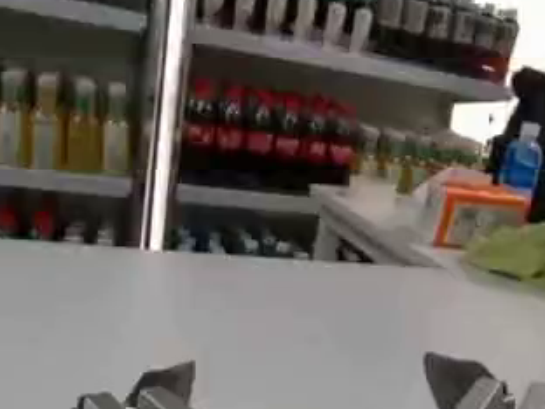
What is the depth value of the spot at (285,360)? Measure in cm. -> 40.1 cm
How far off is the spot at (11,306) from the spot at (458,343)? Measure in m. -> 0.358 m
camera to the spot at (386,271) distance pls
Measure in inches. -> 26.5 in
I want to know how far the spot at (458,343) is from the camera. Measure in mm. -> 485 mm
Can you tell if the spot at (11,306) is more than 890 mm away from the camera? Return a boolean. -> false
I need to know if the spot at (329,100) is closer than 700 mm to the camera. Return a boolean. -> false
